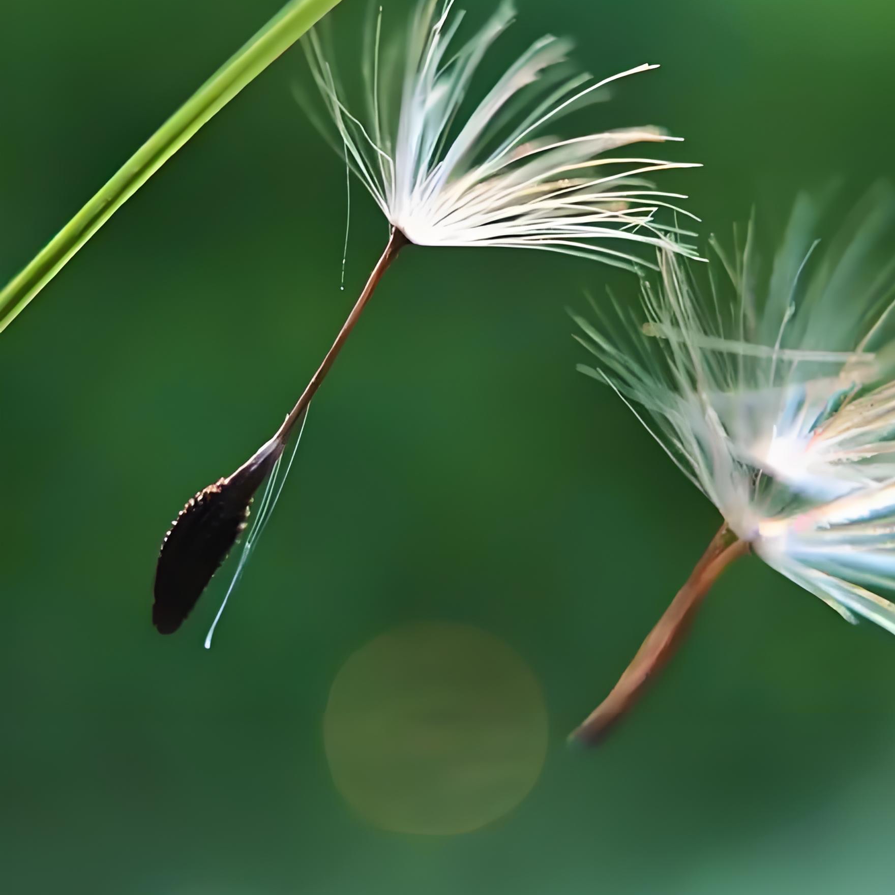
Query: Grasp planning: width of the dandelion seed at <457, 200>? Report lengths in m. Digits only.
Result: 0.008
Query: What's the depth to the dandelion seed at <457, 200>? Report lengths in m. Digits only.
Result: 0.028
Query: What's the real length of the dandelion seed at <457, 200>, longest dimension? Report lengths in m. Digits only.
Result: 0.014
